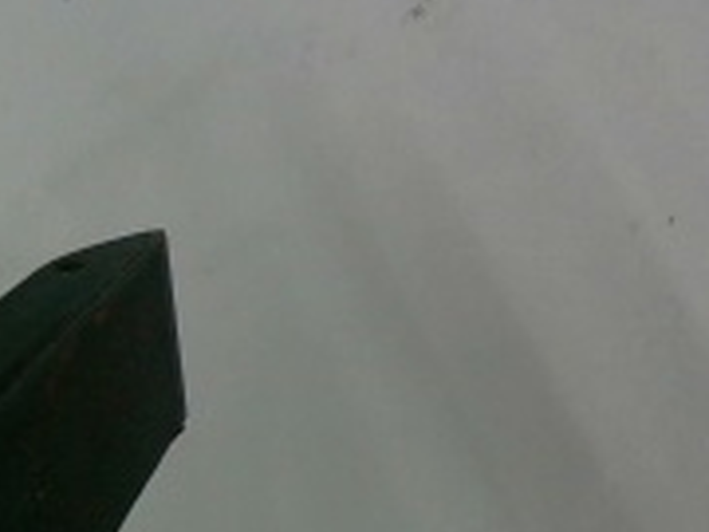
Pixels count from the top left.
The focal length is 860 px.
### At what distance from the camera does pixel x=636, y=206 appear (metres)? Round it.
Its depth is about 0.17 m.

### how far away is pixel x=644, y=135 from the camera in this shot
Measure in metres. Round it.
Maybe 0.17 m.

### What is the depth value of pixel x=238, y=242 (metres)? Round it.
Estimated at 0.19 m.

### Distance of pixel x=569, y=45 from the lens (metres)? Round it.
Its depth is about 0.17 m.

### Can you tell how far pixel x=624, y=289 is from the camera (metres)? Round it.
It's about 0.17 m away.

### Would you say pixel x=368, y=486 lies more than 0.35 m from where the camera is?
No.

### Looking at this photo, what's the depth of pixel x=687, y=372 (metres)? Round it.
0.16 m from the camera.

